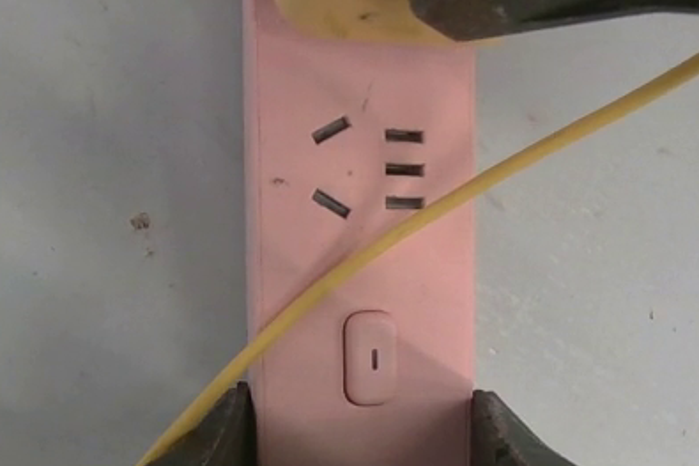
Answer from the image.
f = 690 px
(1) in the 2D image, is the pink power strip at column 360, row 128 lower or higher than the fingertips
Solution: higher
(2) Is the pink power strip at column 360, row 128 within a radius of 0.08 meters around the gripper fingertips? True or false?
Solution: true
